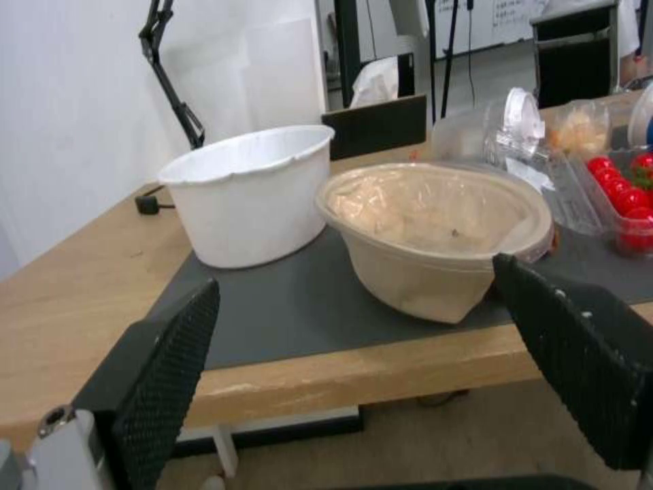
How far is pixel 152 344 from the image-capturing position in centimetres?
8.1

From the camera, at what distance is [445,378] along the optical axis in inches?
9.26

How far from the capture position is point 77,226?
91.9 centimetres

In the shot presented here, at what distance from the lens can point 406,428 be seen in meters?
1.070

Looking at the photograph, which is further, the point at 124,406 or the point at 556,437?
the point at 556,437

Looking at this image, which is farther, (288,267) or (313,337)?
(288,267)

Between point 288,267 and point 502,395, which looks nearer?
point 288,267

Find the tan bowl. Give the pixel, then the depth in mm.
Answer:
[435, 235], 305 mm

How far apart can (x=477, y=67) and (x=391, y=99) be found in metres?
2.529

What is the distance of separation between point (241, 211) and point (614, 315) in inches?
12.76

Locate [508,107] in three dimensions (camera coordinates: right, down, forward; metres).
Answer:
(0.255, -0.151, 0.471)

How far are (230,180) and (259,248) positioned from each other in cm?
6.9

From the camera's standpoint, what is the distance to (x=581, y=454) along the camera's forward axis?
94.5cm

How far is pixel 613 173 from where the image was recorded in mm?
363

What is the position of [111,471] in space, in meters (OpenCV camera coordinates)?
(-0.044, 0.034, 0.067)

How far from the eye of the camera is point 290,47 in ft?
2.427

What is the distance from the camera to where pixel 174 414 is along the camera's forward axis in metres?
0.086

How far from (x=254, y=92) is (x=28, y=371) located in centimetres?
61.2
